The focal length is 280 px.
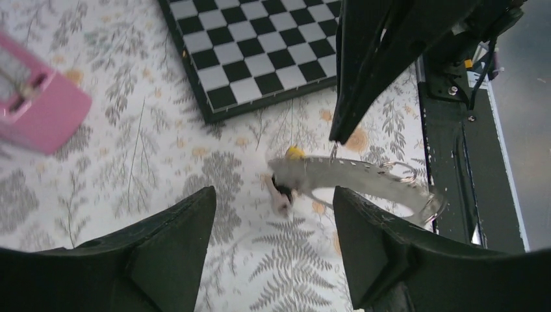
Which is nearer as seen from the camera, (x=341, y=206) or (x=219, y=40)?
(x=341, y=206)

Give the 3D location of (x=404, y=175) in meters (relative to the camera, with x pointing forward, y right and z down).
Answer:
(0.393, 0.180, 0.024)

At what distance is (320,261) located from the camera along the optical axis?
33.4 centimetres

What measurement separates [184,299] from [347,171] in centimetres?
12.3

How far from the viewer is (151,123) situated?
38.0cm

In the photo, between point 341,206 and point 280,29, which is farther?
point 280,29

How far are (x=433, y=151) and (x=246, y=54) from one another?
1.027ft

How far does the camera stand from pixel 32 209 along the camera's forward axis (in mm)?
321

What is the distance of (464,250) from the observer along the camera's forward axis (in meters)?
0.070

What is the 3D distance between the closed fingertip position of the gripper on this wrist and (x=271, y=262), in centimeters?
20.6

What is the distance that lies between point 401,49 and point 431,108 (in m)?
0.371

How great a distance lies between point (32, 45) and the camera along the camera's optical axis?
409 mm

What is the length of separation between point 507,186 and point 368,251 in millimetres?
432

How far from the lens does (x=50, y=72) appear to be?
321 millimetres

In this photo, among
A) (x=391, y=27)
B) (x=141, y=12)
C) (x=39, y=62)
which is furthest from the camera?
(x=141, y=12)

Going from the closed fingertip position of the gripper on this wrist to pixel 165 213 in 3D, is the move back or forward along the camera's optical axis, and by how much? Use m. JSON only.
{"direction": "back", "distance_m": 0.047}

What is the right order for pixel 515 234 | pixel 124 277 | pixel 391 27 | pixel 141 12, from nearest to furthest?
pixel 124 277
pixel 391 27
pixel 515 234
pixel 141 12

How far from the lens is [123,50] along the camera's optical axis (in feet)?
1.387

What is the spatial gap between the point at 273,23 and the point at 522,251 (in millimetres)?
480

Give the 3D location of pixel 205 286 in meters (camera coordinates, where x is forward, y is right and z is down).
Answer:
(0.310, -0.080, 0.143)

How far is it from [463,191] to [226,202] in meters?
0.331

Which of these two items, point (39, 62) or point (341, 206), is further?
point (39, 62)

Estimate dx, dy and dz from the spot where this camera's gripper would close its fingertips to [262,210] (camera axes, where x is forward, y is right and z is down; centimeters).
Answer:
(20.2, -1.6, 4.6)

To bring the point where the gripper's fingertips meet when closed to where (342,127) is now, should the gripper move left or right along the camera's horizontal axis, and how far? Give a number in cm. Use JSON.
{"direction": "right", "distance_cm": 4.3}

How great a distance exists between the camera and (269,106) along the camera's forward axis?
1.352 feet

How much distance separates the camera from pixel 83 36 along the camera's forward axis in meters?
0.424

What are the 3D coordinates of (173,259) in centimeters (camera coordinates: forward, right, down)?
(9.2, -3.4, 3.3)
